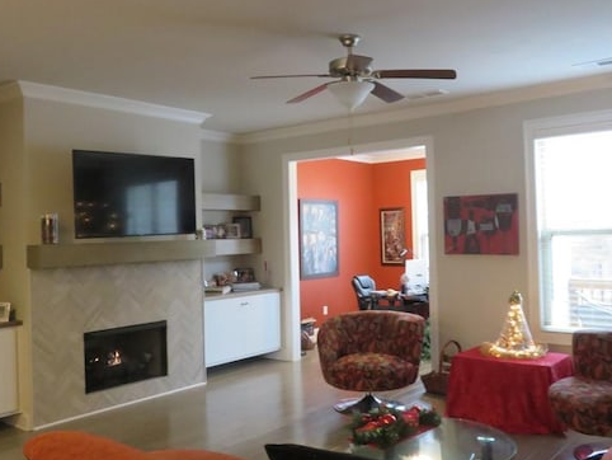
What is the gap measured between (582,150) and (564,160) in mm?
154

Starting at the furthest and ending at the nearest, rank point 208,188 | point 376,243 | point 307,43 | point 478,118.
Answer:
point 376,243
point 208,188
point 478,118
point 307,43

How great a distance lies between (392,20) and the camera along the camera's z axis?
11.2 feet

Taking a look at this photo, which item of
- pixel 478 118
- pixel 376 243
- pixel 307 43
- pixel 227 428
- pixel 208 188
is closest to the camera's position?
pixel 307 43

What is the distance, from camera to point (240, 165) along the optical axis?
23.9 feet

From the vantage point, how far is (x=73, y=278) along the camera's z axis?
15.8 feet

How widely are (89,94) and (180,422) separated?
2.65m

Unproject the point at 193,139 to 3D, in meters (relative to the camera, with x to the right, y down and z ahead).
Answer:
(-1.07, -0.86, 5.87)

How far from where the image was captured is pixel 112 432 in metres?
4.49

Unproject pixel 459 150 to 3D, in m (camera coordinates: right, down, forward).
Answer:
(1.36, -0.71, 5.58)

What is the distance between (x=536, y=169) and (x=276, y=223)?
9.45ft

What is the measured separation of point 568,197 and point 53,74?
406 cm

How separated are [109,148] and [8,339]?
1701mm

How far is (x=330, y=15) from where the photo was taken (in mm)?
3286

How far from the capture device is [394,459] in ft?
10.0

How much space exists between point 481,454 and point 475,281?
8.48 feet

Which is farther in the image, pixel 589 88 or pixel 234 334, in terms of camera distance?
pixel 234 334

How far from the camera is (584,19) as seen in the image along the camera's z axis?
11.5ft

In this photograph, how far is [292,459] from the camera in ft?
5.10

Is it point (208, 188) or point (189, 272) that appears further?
point (208, 188)

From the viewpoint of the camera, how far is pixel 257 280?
7102mm

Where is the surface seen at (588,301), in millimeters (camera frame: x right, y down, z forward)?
(2252, 571, 5047)

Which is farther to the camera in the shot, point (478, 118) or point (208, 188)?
point (208, 188)
